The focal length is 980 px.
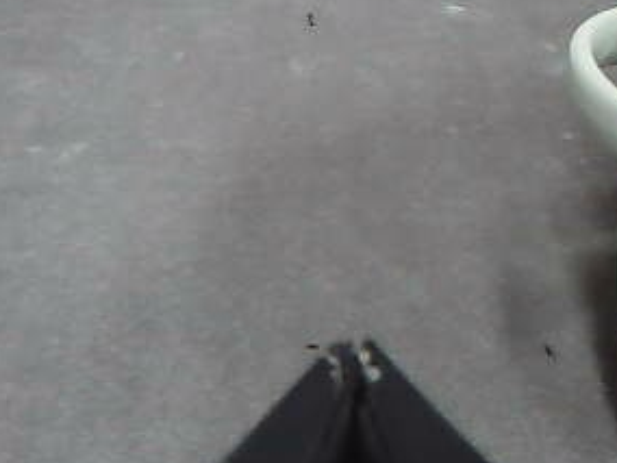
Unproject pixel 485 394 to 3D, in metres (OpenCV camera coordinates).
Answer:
(0.052, 0.048, 0.292)

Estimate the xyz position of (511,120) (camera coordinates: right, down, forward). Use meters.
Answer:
(0.087, -0.048, 0.418)

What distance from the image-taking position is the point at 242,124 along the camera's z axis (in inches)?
16.58

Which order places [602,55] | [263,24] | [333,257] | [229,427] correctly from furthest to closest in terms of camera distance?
[263,24] > [333,257] > [229,427] > [602,55]

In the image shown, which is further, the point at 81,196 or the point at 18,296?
the point at 81,196

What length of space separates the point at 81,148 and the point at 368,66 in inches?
5.53

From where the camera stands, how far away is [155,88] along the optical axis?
0.45 m

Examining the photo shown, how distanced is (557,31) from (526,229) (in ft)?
0.57

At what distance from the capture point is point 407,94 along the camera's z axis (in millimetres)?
440

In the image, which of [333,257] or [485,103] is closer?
[333,257]

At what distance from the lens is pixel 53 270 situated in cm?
34.3

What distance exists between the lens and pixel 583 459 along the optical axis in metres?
0.27

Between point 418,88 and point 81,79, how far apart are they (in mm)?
155

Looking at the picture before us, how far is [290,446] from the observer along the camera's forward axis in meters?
0.10

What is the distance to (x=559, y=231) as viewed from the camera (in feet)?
1.16

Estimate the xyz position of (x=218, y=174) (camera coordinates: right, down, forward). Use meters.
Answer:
(-0.035, -0.022, 0.390)

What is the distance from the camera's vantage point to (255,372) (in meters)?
0.30

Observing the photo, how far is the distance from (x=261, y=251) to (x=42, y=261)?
7.5 centimetres

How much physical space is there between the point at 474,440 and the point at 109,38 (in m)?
0.30

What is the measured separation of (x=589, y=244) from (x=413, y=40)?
6.92 inches

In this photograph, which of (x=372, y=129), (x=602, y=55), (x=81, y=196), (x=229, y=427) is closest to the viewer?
(x=602, y=55)

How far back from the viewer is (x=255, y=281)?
33.6cm

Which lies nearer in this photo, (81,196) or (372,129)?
(81,196)
